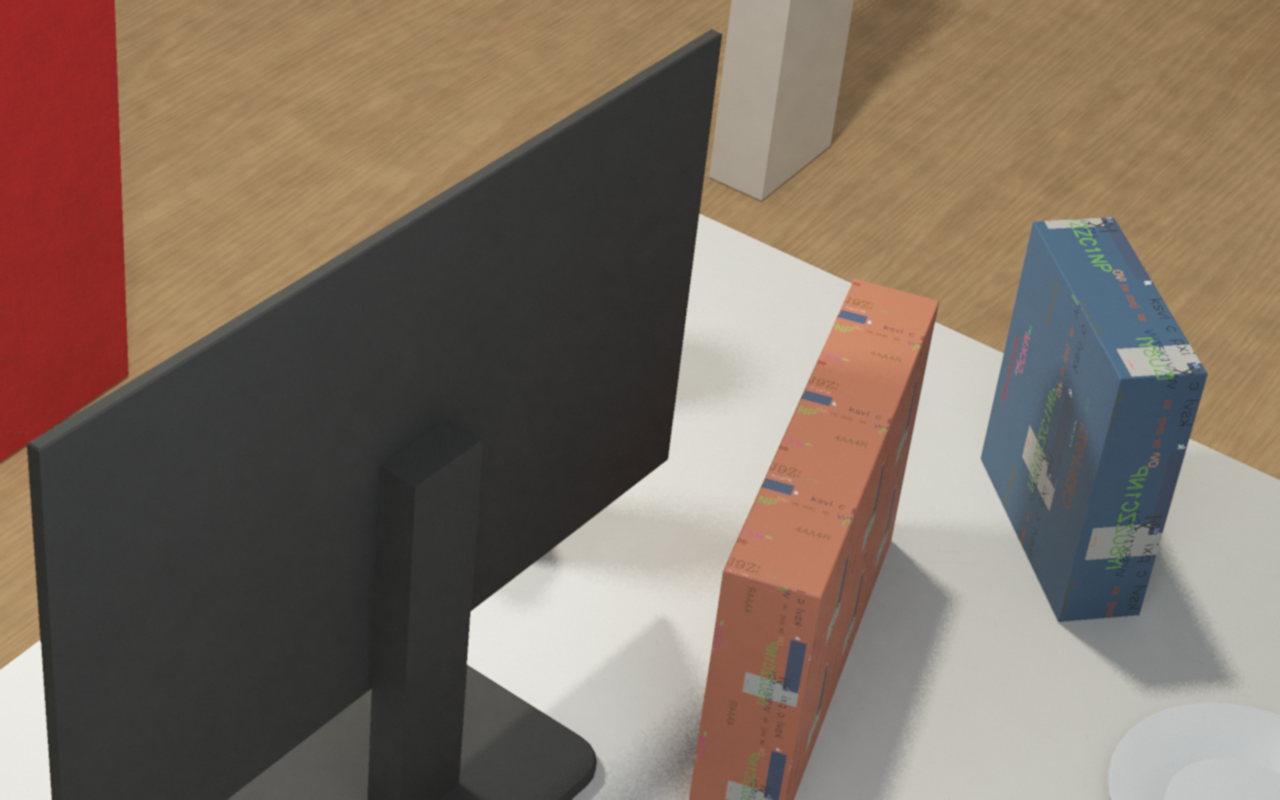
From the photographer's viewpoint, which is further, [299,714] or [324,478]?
[299,714]

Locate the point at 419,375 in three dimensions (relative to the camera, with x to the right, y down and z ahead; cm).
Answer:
(-11.7, -1.3, 140.5)

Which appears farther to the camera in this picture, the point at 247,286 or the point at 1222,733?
the point at 247,286

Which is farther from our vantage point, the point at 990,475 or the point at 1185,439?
the point at 990,475

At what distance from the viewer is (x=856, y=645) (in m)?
1.745

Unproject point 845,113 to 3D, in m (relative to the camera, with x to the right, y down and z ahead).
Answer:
(0.281, -0.391, 3.630)

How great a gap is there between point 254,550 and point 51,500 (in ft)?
0.569

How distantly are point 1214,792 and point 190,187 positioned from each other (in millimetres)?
1994

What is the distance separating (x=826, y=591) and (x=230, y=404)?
38.4cm

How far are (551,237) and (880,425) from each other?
0.261 metres

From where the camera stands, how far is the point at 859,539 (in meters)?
1.599

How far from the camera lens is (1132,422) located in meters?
1.676

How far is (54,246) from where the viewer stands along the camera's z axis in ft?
9.270

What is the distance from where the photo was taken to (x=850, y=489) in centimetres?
154.6

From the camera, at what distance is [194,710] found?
1.374 meters

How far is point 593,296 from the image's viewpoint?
152.2cm

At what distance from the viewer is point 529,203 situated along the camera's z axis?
55.81 inches

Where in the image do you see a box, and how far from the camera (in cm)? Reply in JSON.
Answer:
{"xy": [1090, 417], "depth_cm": 170.2}
